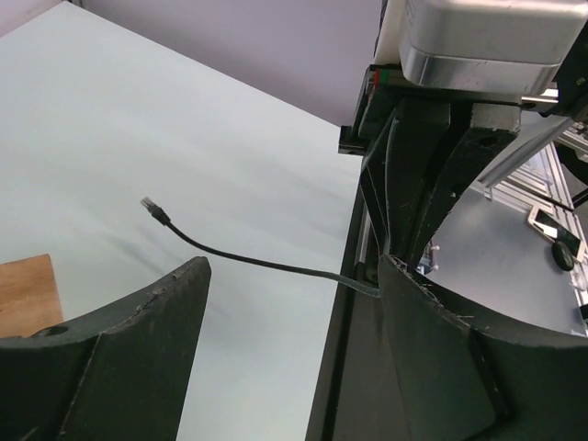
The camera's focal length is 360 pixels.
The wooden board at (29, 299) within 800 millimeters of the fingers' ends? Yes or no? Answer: Yes
